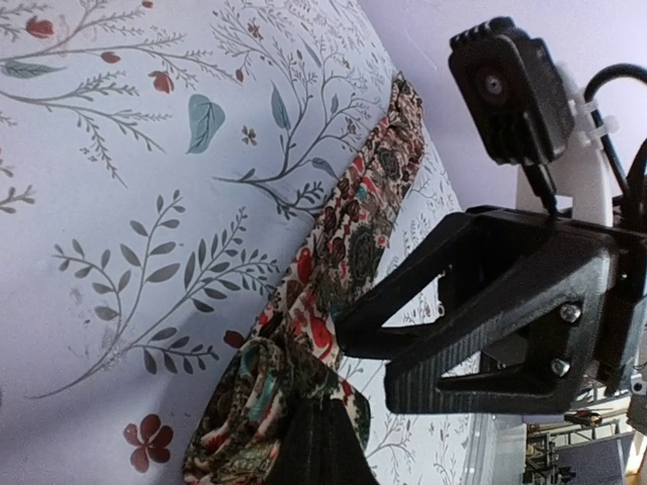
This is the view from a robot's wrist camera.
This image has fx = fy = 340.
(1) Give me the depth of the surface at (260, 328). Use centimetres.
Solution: It's 12.4 centimetres away.
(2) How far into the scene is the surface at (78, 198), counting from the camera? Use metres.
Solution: Close to 0.083 metres.
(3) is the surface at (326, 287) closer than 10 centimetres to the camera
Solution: No.
